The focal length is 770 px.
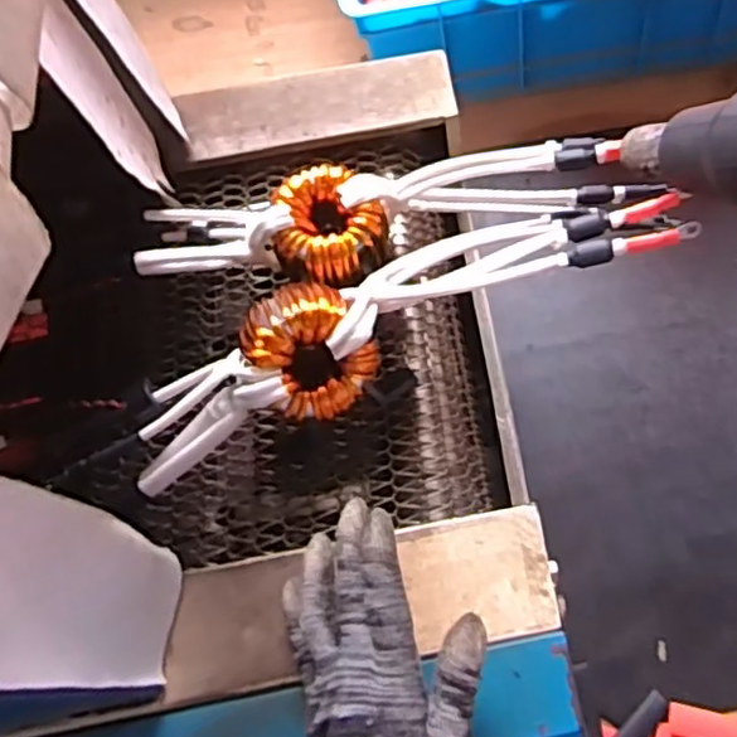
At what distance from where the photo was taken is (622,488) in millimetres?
672

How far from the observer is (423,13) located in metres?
0.74

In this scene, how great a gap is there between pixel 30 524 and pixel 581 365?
1.657 feet

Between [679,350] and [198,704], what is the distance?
503 millimetres

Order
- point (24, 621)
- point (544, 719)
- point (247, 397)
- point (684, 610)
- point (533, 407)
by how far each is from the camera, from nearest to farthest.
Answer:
point (24, 621) < point (544, 719) < point (247, 397) < point (684, 610) < point (533, 407)

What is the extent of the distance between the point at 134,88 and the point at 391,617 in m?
0.39

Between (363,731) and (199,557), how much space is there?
0.17 metres

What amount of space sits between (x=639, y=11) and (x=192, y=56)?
1.781ft

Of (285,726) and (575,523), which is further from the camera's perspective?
(575,523)

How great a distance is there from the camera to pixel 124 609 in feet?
1.38

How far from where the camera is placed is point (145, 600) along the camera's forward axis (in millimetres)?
443

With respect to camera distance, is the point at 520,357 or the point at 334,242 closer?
the point at 334,242

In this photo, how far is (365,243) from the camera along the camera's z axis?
519mm

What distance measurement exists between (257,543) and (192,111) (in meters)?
0.34

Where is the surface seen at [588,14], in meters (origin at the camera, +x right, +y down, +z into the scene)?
(0.233, -0.375, 0.748)

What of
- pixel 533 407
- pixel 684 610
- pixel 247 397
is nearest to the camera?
pixel 247 397

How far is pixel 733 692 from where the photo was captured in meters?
0.60

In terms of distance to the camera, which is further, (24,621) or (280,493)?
(280,493)

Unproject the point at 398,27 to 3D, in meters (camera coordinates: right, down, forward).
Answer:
(0.032, -0.350, 0.754)

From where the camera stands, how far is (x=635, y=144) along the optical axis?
1.528 ft

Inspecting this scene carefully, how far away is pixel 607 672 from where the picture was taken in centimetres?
62.9

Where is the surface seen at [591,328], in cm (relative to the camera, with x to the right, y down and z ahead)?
(22.2, -4.1, 73.2)

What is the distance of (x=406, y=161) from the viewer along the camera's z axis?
61.0 centimetres
